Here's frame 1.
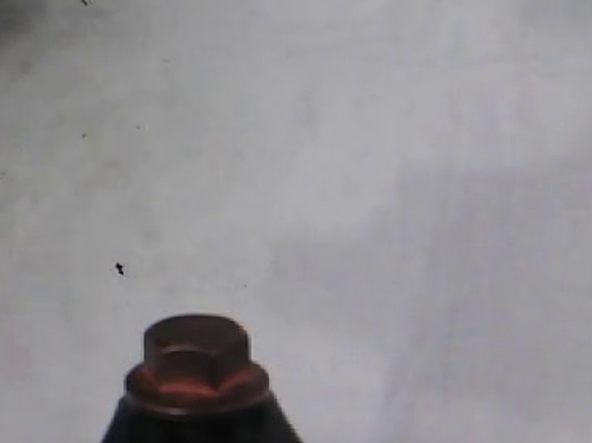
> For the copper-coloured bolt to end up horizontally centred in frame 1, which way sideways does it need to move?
right
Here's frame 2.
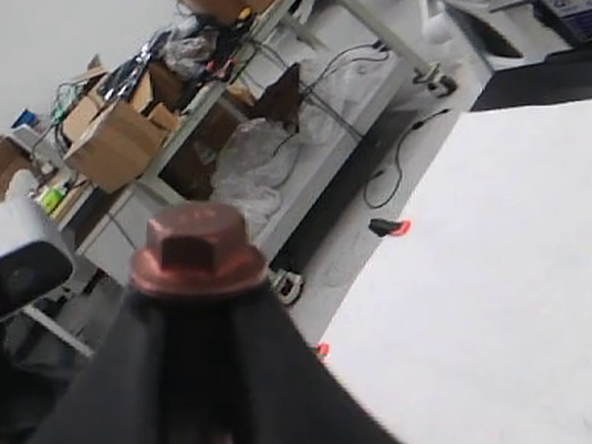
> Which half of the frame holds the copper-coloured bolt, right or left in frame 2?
left
